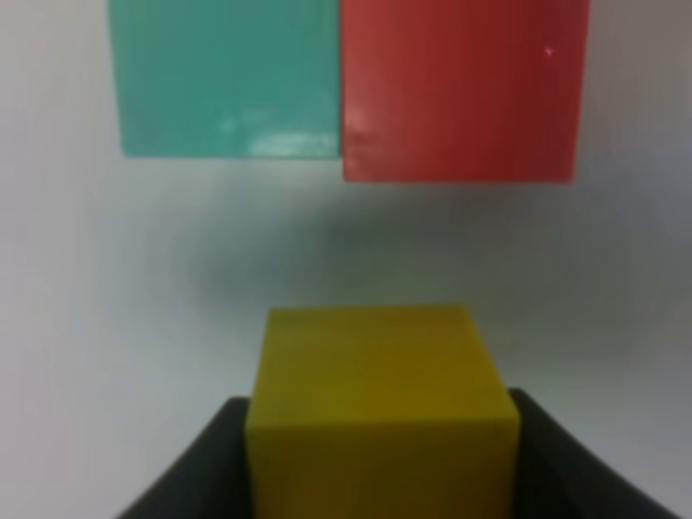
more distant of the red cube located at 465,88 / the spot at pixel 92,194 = The spot at pixel 92,194
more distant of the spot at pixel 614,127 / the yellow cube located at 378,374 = The spot at pixel 614,127
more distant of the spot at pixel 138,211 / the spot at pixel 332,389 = The spot at pixel 138,211
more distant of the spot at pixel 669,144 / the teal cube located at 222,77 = The spot at pixel 669,144
